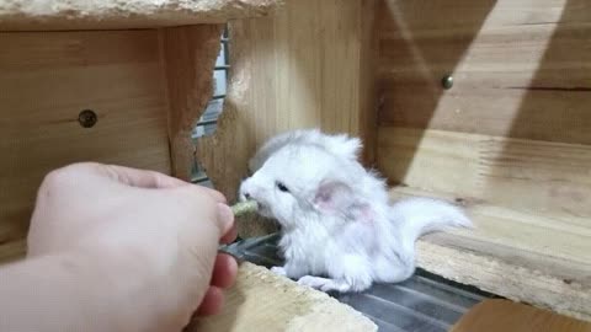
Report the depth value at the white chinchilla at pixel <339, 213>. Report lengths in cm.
49.8 cm
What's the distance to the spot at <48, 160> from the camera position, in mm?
424 mm
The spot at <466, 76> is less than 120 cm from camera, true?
yes
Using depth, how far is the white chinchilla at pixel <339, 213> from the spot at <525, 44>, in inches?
6.5 in
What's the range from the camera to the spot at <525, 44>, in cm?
54.3 cm
